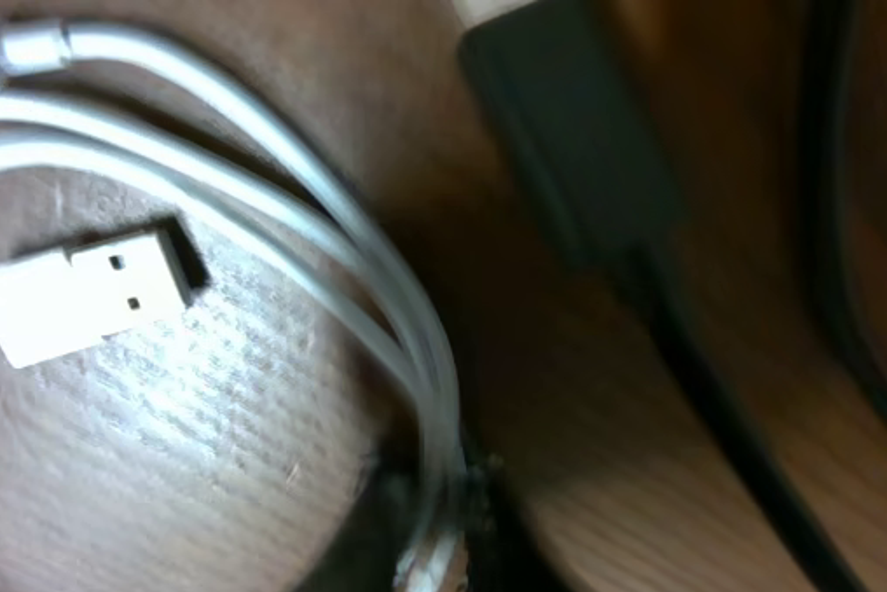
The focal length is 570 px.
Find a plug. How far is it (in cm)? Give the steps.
Position in the image: (63, 297)
Edge pixels: (67, 250), (96, 342)
Apparent size = √((96 − 67)² + (342 − 250)²) = 96 px
Physical size ≈ 1.4 cm
Depth = focal length × physical size ÷ apparent size = 570 × 1.4 ÷ 96 = 8.3 cm
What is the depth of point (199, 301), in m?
0.08
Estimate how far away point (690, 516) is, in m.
0.10
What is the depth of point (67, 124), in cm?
7.3
